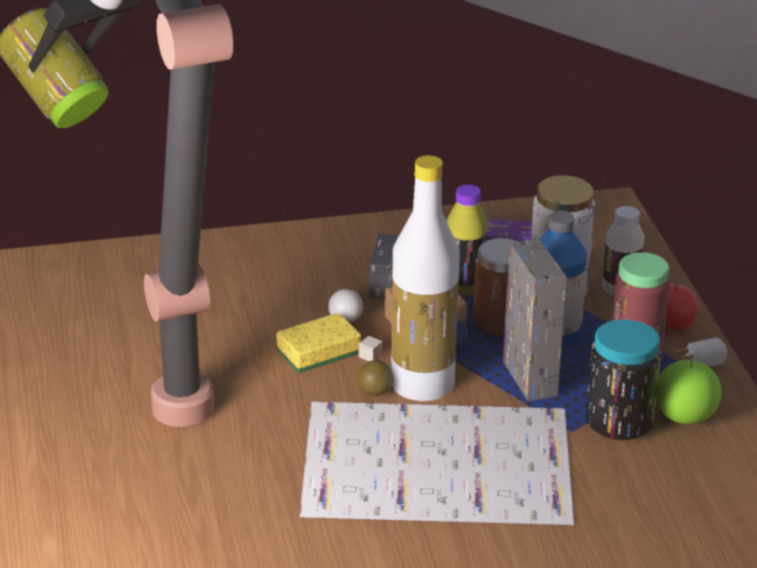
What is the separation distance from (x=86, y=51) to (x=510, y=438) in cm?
78.4

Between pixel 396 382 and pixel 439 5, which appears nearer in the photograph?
pixel 396 382

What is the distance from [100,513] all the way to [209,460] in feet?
0.480

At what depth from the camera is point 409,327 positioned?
2269 mm

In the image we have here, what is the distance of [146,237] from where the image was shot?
262.2 cm

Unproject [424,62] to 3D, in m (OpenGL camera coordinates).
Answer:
(0.118, 0.571, -5.060)

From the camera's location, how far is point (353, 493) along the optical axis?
2172 millimetres

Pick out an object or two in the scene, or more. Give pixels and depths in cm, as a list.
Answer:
- ball (375,378): 230.1 cm

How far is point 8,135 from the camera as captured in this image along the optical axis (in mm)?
4708

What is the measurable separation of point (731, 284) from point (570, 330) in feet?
6.091

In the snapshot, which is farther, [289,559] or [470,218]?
[470,218]

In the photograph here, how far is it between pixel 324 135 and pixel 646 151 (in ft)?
2.529

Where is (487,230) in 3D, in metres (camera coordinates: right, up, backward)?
(0.143, 0.070, -2.569)

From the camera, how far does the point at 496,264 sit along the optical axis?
2.373 metres

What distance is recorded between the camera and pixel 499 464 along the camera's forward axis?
2219 mm

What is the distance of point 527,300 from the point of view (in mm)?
2264

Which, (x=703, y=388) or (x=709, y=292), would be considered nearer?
(x=703, y=388)

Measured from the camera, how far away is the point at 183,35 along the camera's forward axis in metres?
1.894
